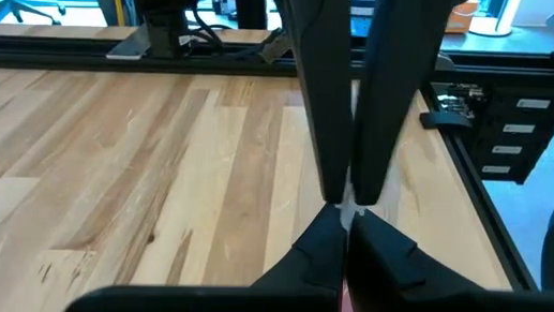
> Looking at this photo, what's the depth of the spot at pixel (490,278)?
Close to 24.9 cm.
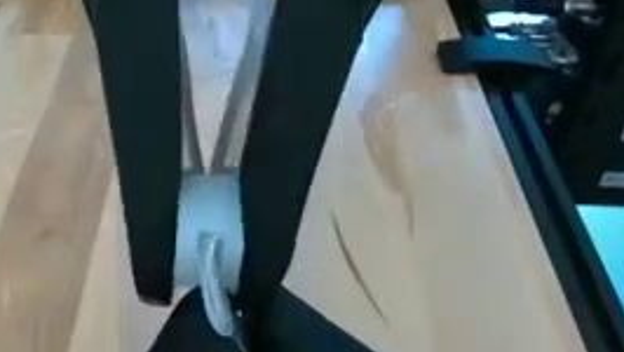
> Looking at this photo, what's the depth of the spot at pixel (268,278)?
Close to 9.4 cm.
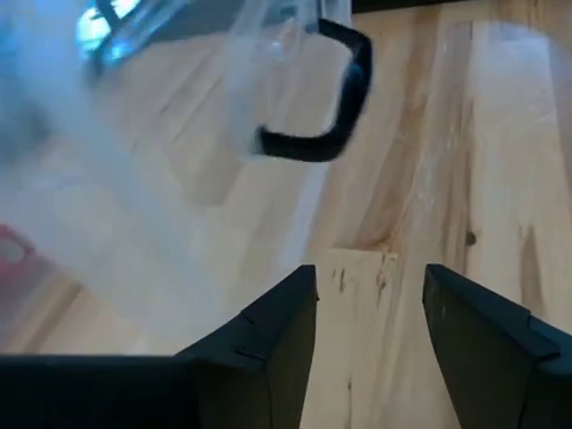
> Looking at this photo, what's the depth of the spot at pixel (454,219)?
Close to 21.5 cm.
